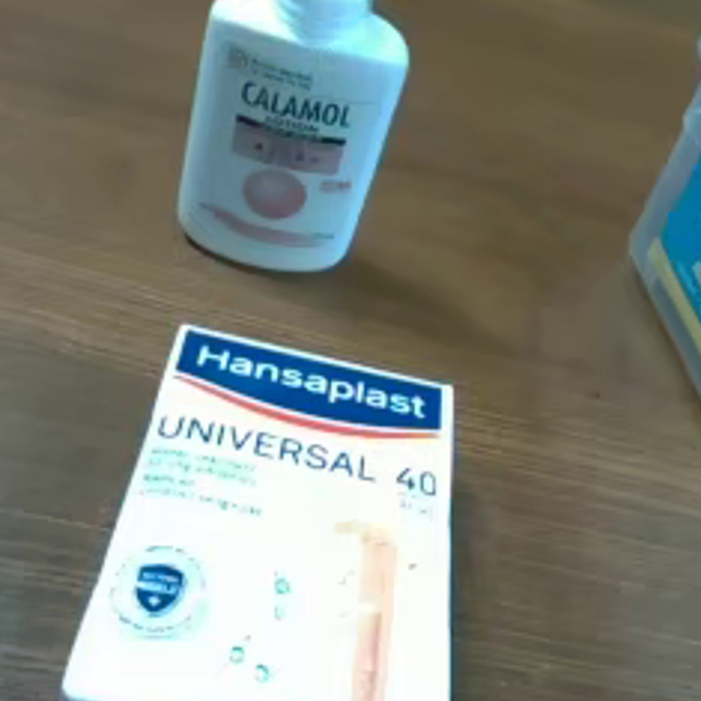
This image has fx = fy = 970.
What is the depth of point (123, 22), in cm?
44.1
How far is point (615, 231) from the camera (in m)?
0.430
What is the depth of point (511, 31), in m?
0.546
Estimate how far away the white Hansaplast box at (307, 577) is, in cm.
22.4
